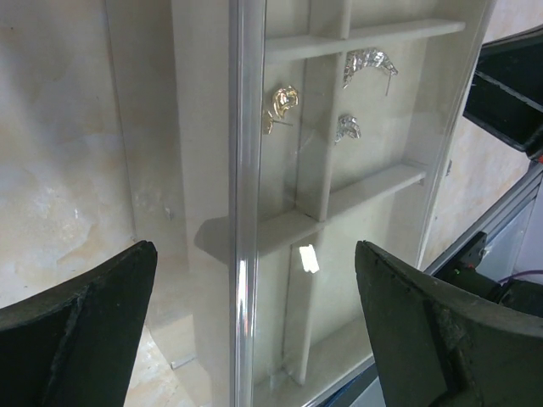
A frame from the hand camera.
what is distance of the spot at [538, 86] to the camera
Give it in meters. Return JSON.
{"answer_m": 0.206}
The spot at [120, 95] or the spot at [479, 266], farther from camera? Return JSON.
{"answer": "spot at [479, 266]"}
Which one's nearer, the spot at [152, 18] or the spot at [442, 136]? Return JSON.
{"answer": "spot at [152, 18]"}
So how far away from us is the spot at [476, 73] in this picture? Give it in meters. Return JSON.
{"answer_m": 0.220}
